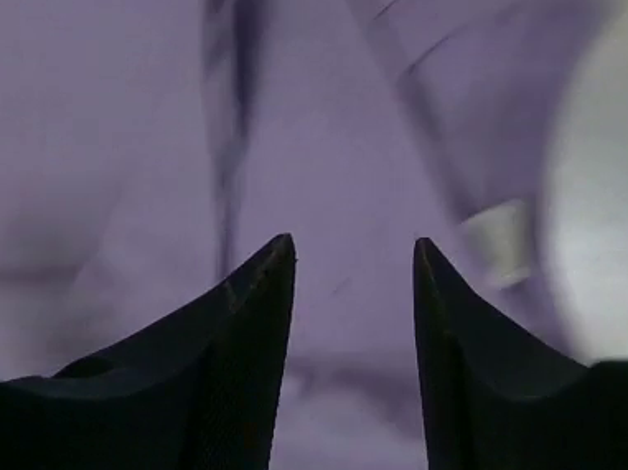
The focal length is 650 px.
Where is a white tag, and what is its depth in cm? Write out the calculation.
Position in the image: (501, 243)
Edge pixels: (490, 208), (523, 280)
Size in pixels = √((523 − 490)² + (280 − 208)²) = 79 px
True size ≈ 2.7 cm
Depth = focal length × true size ÷ size in pixels = 650 × 2.7 ÷ 79 = 22.2 cm
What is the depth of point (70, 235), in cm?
30.2
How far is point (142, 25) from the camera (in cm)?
23.6
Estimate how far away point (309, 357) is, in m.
0.267
